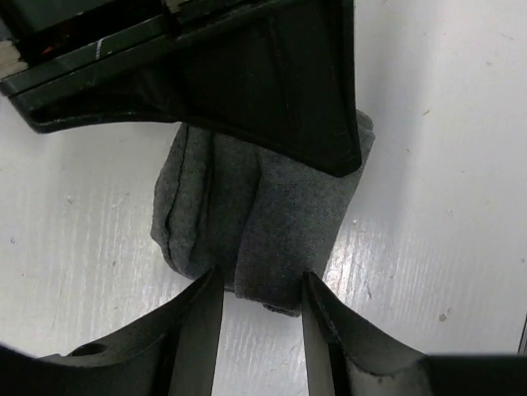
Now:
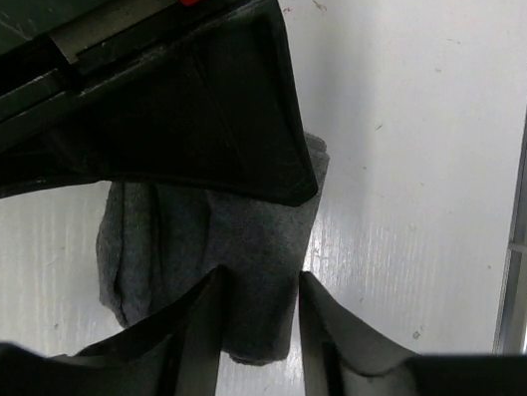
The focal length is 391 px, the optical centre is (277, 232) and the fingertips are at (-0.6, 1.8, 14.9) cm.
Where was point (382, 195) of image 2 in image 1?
[422, 177]
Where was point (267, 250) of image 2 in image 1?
[309, 210]
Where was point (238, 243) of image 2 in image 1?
[283, 204]
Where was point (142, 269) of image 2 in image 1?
[192, 212]
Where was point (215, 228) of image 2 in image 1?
[263, 190]
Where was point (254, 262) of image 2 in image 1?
[296, 219]
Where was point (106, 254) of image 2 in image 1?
[163, 193]
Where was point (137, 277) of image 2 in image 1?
[186, 218]
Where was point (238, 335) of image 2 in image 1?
[275, 286]
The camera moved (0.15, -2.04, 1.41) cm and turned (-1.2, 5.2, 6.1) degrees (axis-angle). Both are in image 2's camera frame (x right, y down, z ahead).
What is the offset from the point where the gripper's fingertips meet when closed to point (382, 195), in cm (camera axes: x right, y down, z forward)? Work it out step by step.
In image 1: (422, 177)
Lens distortion: small
With the camera's turn undone = (422, 177) rotated by (1.2, -5.2, -6.1) degrees = (376, 157)
Parallax in y = 157 - 195 = -38 px
Pixels from centre = 157 - 232 = -75 px
Depth = (focal length * move down - pixels from centre * move ahead) / parallax = (391 * (-2.04) - (-75) * 1.41) / (-38) = (-797.64 - (-105.75)) / (-38) = -691.89 / (-38) = 18.2 cm
Right of the camera = (x - centre x) * depth / focal length = (382 - 277) * 18.2 / 391 = 4.9 cm
Down from the camera = (y - centre y) * depth / focal length = (195 - 232) * 18.2 / 391 = -1.7 cm
From the fingertips = (right, down, depth) - fingertips = (4.9, -1.7, 18.2) - (-0.6, 1.8, 14.9) = (5.5, -3.5, 3.3) cm
If I closed now, would that point be between the fingertips? no
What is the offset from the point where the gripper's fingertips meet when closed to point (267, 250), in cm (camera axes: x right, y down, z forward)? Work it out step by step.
In image 1: (309, 210)
Lens distortion: small
With the camera's turn undone = (309, 210) rotated by (1.2, -5.2, -6.1) degrees = (271, 200)
Parallax in y = 200 - 250 = -50 px
Pixels from centre = 200 - 232 = -32 px
Depth = (focal length * move down - pixels from centre * move ahead) / parallax = (391 * (-2.04) - (-32) * 1.41) / (-50) = (-797.64 - (-45.12)) / (-50) = -752.52 / (-50) = 15.1 cm
Right of the camera = (x - centre x) * depth / focal length = (267 - 277) * 15.1 / 391 = -0.4 cm
Down from the camera = (y - centre y) * depth / focal length = (250 - 232) * 15.1 / 391 = 0.7 cm
From the fingertips = (right, down, depth) - fingertips = (-0.4, 0.7, 15.1) - (-0.6, 1.8, 14.9) = (0.2, -1.1, 0.2) cm
If I closed now, would that point be between the fingertips? maybe
